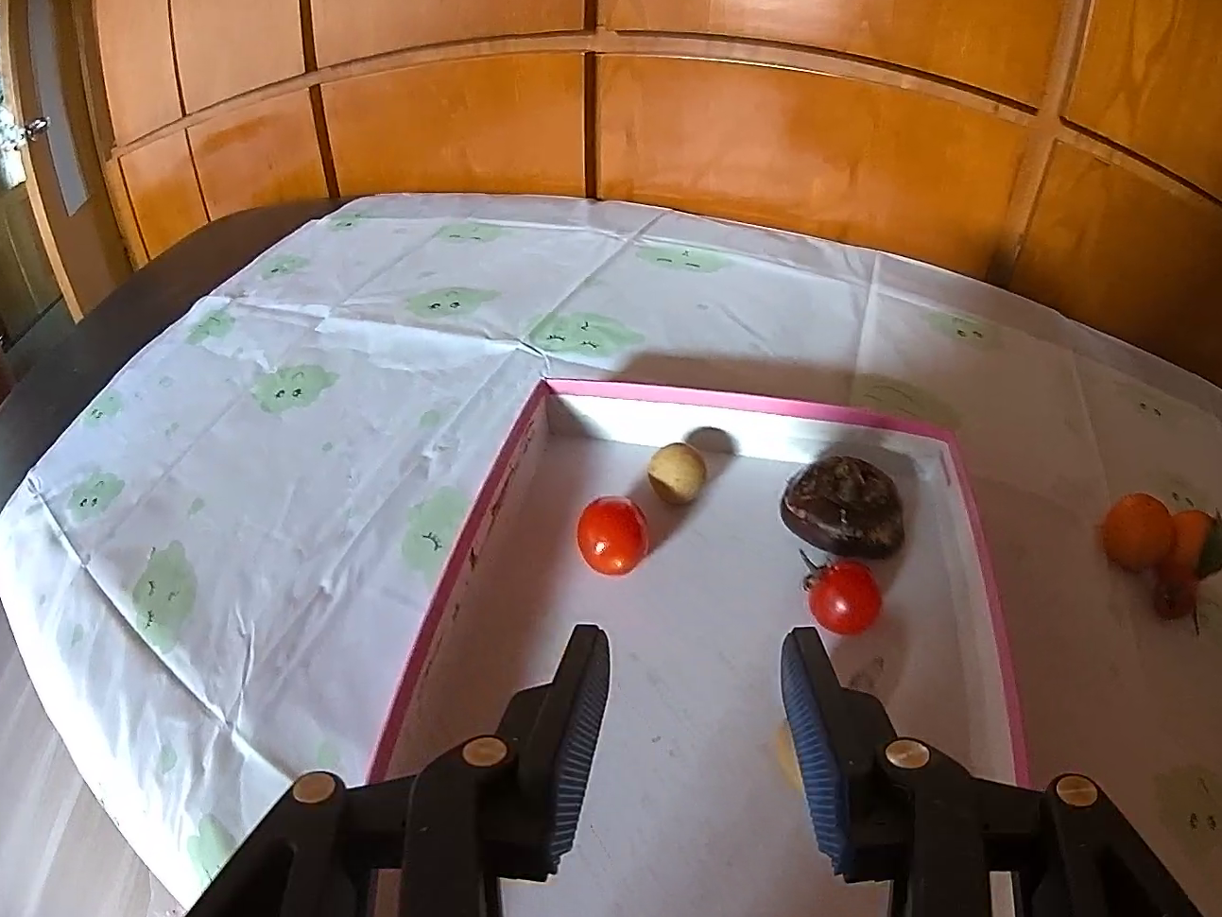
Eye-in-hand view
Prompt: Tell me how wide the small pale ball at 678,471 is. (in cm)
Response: 2.3 cm.

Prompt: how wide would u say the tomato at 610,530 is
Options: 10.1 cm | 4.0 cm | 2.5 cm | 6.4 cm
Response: 2.5 cm

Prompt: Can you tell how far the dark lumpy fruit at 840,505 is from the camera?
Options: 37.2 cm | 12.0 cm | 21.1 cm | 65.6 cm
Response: 21.1 cm

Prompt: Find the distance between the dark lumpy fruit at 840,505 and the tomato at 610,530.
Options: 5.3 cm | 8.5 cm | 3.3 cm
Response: 8.5 cm

